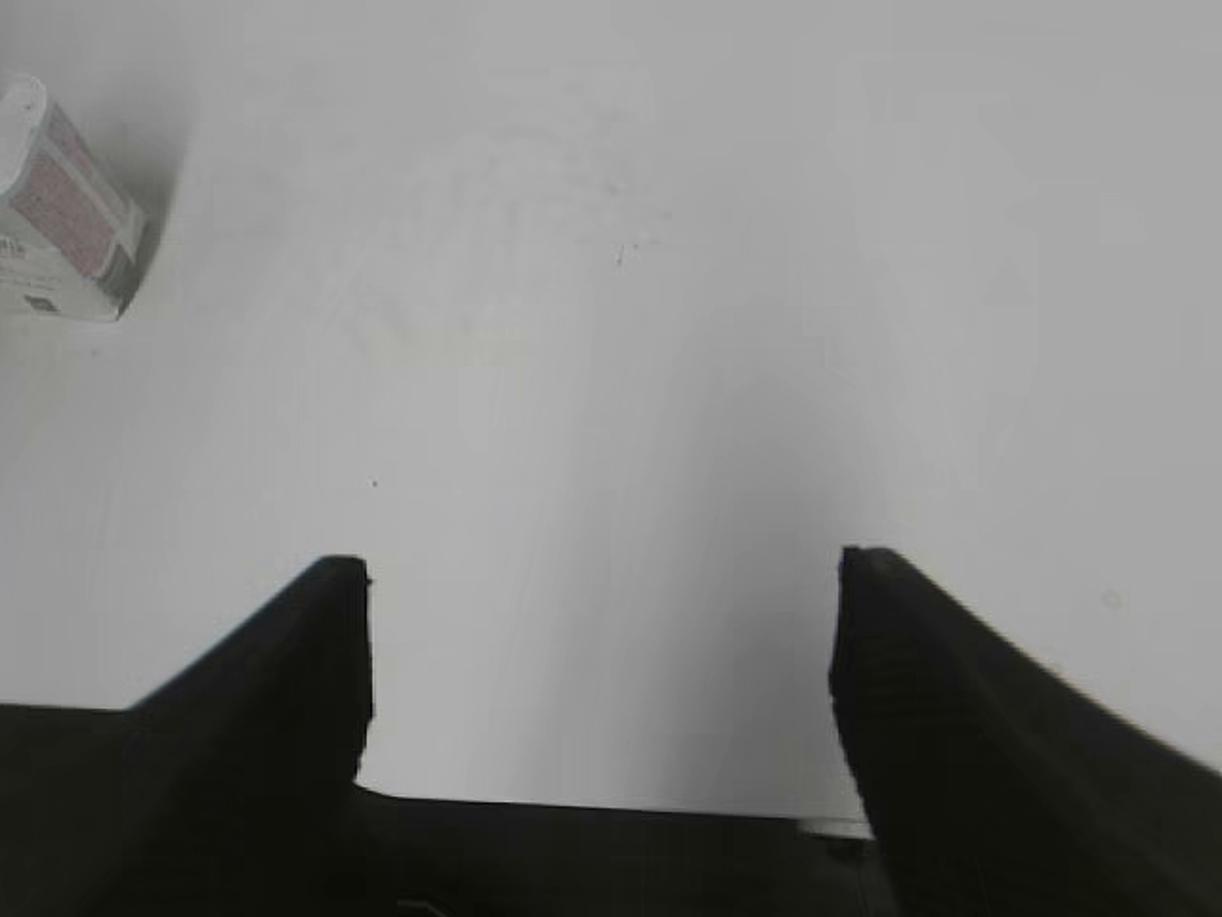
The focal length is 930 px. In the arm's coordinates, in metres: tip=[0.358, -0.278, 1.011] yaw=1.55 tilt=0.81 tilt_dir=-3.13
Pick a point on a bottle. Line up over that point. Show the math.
Bottle: pixel (62, 209)
Going straight down, the gripper lands at: (613, 740)
Offset right in the picture ≈ -0.204 m
Offset up in the picture ≈ 0.189 m
Picture right, in the arm's axes = (cos(yaw), sin(yaw)) = (cos(1.55), sin(1.55)) = (0.021, 1.000)
Picture up, in the arm's axes = (-sin(yaw), cos(yaw)) = (-1.000, 0.021)
Move = offset right · picture right + offset up · picture up = -0.204 · (0.021, 1.000) + 0.189 · (-1.000, 0.021) = (-0.193, -0.200) m
Target = tip + move = (0.358, -0.278) + (-0.193, -0.200) = (0.165, -0.478) m
Distance to move = √((-0.193)² + (-0.200)²) = 0.278 m
Lined up before the move (within 0.02 m)? 0.278 ≥ 0.02, so no
